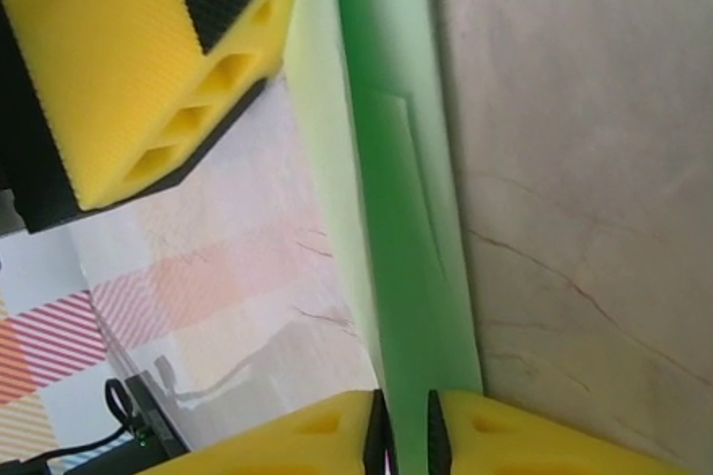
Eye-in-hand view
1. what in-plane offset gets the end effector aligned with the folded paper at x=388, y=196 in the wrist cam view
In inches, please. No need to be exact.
Left 0in and up 1in.
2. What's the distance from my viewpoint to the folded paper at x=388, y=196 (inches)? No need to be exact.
4in.
